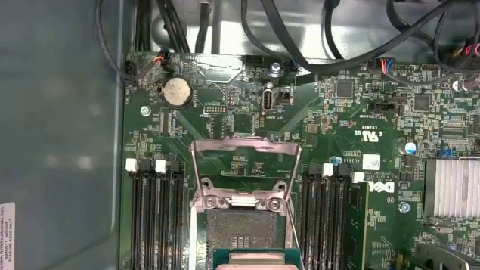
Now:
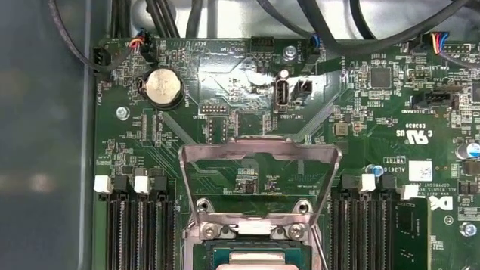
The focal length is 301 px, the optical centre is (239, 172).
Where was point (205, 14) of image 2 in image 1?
[211, 32]
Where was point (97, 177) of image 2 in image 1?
[127, 159]
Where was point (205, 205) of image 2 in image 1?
[207, 183]
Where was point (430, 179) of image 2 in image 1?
[378, 169]
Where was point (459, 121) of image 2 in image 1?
[403, 125]
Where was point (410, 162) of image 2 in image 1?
[364, 155]
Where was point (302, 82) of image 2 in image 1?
[283, 93]
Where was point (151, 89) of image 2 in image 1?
[168, 93]
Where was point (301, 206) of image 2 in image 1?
[279, 186]
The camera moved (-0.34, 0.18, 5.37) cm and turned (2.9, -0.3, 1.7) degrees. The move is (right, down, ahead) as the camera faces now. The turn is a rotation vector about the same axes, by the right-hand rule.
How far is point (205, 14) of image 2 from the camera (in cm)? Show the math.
In image 1: (211, 32)
Lens distortion: small
Without the rotation = (211, 32) rotated by (-2.9, 0.3, -1.7) degrees = (209, 51)
Disparity in y = 51 - 14 = 37 px
Pixels from centre = 51 - 172 = -121 px
Depth = (focal length × move down - pixels from centre × move ahead) / disparity = (301 × 0.18 - (-121) × 5.37) / 37 = (54.18 - (-649.77)) / 37 = 703.95 / 37 = 19.0 cm
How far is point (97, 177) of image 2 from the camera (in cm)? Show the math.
In image 1: (127, 159)
Lens distortion: small
Without the rotation = (127, 159) rotated by (-2.9, 0.3, -1.7) degrees = (129, 178)
Disparity in x = 129 - 97 = 32 px
Pixels from centre = 129 - 239 = -110 px
Depth = (focal length × move right - pixels from centre × move ahead) / disparity = (301 × (-0.34) - (-110) × 5.37) / 32 = (-102.34 - (-590.7)) / 32 = 488.36 / 32 = 15.3 cm
